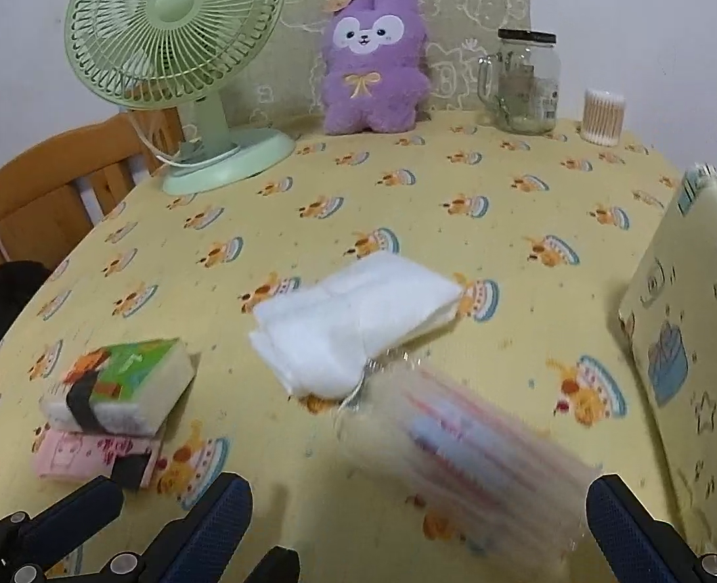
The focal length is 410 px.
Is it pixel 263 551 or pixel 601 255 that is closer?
pixel 263 551

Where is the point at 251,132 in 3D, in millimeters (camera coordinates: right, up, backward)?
(-150, 220, -514)

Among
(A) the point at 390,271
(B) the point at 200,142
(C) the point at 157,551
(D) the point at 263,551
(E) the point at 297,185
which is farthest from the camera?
(B) the point at 200,142

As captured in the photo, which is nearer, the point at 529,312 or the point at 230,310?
the point at 529,312

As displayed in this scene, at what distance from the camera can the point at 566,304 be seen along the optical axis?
0.204m

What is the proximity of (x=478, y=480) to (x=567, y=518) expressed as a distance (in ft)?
0.123

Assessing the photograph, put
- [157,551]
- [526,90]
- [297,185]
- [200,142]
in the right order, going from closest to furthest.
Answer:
[157,551], [297,185], [526,90], [200,142]

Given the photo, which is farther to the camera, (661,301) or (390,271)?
(390,271)

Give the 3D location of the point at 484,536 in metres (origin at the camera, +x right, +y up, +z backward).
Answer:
(0.042, -0.084, -0.117)

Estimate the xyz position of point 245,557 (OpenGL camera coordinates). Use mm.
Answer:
(-46, -94, -122)

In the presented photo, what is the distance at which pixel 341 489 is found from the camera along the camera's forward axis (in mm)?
141

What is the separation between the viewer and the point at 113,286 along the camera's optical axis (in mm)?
296

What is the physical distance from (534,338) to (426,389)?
6.3cm

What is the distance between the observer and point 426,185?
344 mm

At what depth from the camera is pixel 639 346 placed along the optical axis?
15.2 centimetres

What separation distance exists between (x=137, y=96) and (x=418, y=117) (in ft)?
1.220

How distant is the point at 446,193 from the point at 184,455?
27.3 cm

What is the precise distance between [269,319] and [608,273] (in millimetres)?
203

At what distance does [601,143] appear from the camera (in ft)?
1.439

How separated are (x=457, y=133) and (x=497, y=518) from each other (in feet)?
1.493

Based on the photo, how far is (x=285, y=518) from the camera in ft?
0.438

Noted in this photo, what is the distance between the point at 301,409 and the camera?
174mm

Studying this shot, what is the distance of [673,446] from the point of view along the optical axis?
0.368ft
